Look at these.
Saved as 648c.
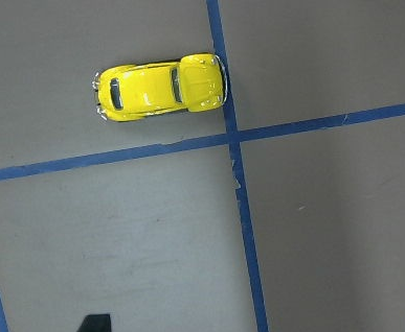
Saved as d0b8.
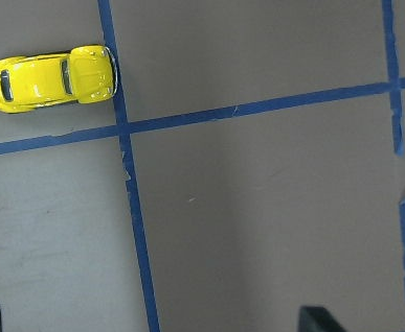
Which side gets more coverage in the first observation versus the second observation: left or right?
left

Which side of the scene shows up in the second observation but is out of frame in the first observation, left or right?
right

